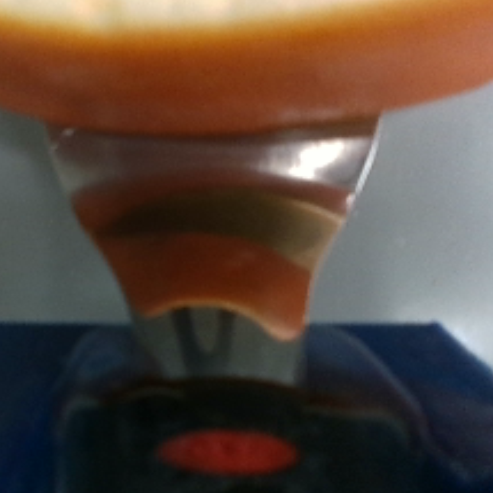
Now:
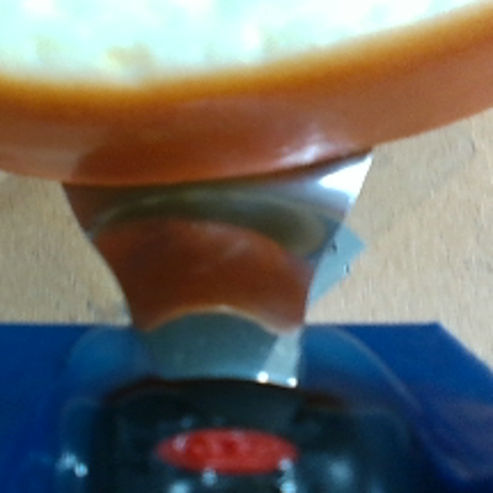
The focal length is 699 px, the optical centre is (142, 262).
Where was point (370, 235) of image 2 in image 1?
out of view
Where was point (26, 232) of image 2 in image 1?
out of view
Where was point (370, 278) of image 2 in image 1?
out of view
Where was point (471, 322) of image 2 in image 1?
out of view
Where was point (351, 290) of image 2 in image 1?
out of view
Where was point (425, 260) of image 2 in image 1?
out of view
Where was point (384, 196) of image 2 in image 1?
out of view
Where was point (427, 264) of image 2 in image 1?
out of view
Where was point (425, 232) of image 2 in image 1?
out of view
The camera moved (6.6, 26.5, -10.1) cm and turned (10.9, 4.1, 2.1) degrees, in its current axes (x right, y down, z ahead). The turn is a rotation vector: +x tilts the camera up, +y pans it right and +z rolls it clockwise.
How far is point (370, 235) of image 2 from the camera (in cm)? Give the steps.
Same point in image 1: out of view, so can't triangulate
Depth by eye: about 39.9 cm
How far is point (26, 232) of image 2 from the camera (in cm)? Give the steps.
Same point in image 1: out of view, so can't triangulate
Depth by eye: about 40.6 cm
